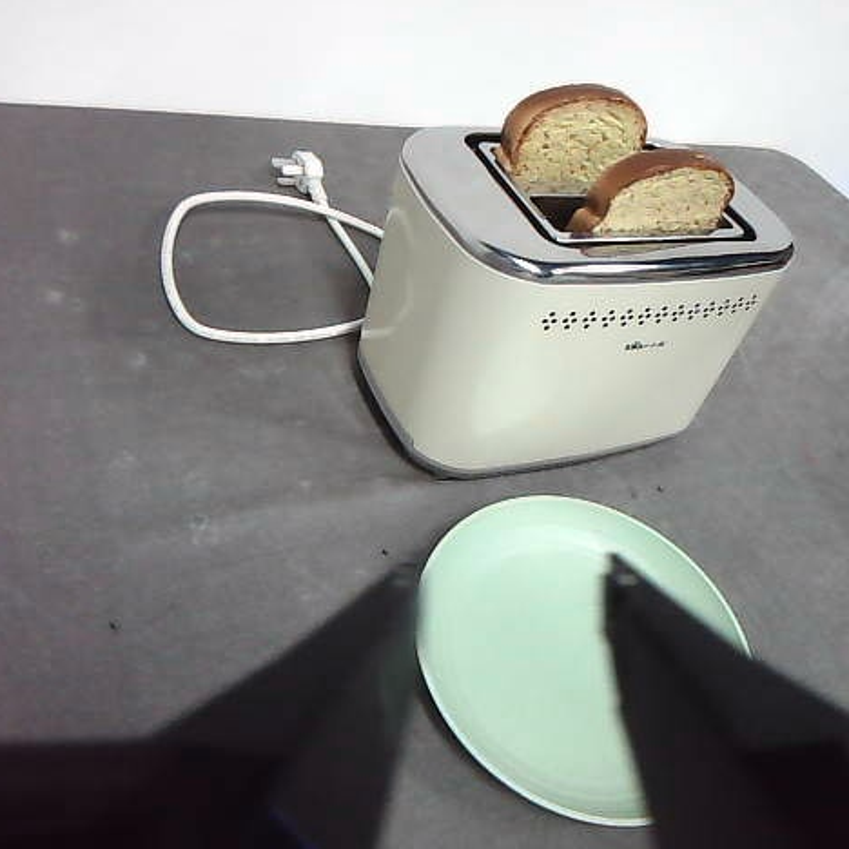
Question: Which of the two, the bread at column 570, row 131 or the toaster, is farther from the gripper's fingertips right now?
Answer: The bread

Question: For the toaster to reach the plate at column 510, row 641, which vertical direction in the image does it need to move?
Answer: Down

Question: So if the arm pushes the gripper 10 cm forward, do the fingertips end up past the plate at column 510, row 641 or not? (Y/N)
Answer: N

